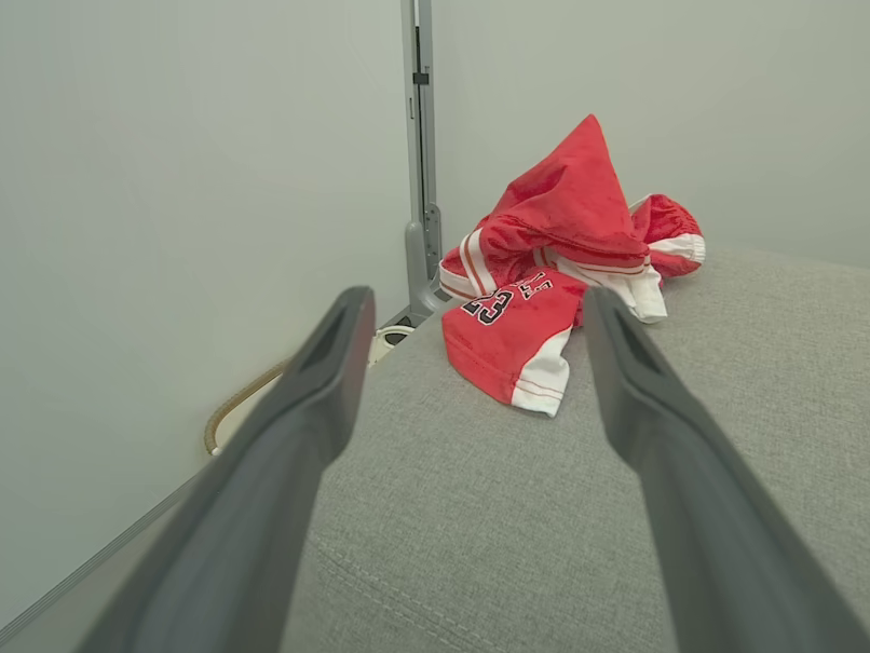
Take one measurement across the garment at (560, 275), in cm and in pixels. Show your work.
Physical span ≈ 17.6 cm
Edge pixels: (462, 373), (633, 204)
Apparent span = √((633 − 462)² + (373 − 204)²) = 240 px
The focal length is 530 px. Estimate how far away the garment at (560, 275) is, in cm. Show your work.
Distance from the camera = focal length × physical span / apparent span = 530 × 17.6 / 240 = 38.9 cm
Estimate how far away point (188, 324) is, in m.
0.591
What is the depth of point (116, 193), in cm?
49.3
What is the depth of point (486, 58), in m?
0.902
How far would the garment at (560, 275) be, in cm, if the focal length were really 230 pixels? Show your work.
Distance from the camera = focal length × physical span / apparent span = 230 × 17.6 / 240 = 16.9 cm
